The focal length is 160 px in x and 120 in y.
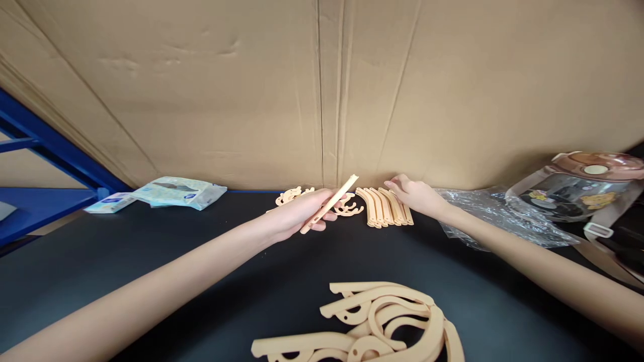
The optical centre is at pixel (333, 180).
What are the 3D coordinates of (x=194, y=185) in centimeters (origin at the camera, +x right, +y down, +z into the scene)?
(-31.0, 1.4, 35.7)

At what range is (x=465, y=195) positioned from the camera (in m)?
0.396

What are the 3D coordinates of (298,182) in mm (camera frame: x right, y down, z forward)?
(-91, 7, 409)

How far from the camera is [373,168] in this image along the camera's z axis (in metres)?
0.362

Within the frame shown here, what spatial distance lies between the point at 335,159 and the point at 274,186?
0.619 feet

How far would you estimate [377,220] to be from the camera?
30.6cm

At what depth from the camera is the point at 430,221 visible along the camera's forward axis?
0.325 m

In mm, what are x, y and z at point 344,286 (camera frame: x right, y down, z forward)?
(14, 183, 208)

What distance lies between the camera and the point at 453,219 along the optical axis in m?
0.254

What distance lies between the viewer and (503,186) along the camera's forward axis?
0.388 m

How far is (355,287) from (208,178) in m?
0.425

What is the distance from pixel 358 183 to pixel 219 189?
0.330 m

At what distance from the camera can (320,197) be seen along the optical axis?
205 millimetres

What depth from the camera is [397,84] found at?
242 millimetres

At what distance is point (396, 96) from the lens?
0.832ft
